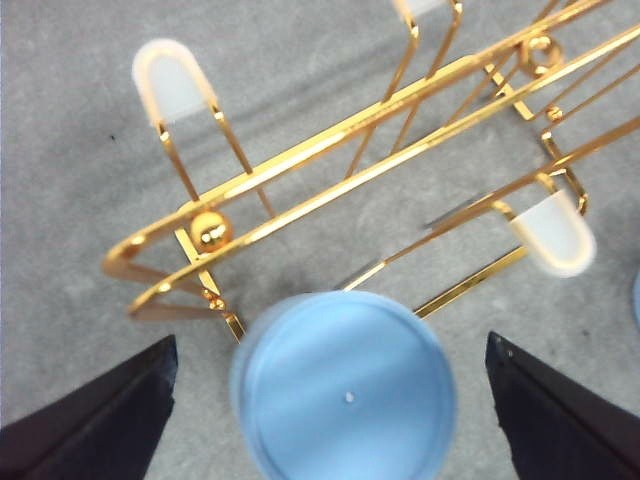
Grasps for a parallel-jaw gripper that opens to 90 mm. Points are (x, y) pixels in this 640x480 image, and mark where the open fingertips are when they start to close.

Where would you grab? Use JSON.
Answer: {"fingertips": [[375, 73], [414, 94]]}

